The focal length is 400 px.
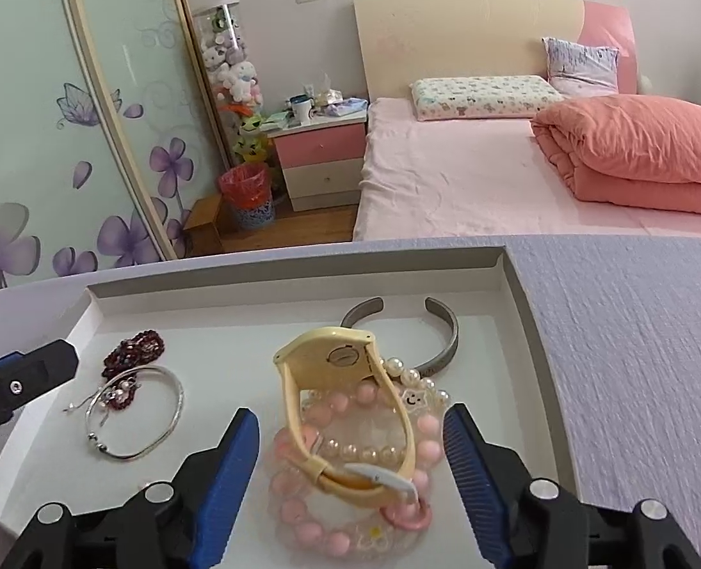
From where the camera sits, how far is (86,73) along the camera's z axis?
106.9 centimetres

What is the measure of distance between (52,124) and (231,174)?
1013 mm

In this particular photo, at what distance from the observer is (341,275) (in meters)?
0.251

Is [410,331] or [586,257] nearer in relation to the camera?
[410,331]

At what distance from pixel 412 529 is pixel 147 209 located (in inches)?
64.47

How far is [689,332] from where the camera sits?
7.23 inches

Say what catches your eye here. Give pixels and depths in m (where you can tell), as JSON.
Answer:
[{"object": "pink bead bracelet", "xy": [308, 533]}, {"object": "pearl strand", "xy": [410, 379]}, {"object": "yellow watch", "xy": [333, 410], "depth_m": 0.179}]

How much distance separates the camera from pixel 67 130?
103.0 cm

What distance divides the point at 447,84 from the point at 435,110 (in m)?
0.258

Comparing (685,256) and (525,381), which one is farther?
(685,256)

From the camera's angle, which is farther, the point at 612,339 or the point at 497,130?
the point at 497,130

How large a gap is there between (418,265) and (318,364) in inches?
3.90

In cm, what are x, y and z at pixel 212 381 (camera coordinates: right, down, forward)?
(-8.3, 5.7, 22.0)

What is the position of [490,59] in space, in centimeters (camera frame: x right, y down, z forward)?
(68.9, -113.4, 165.1)

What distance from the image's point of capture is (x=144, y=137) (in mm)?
1439

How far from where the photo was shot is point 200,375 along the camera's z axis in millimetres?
226

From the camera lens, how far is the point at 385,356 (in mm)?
214

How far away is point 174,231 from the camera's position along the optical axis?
1.656 metres
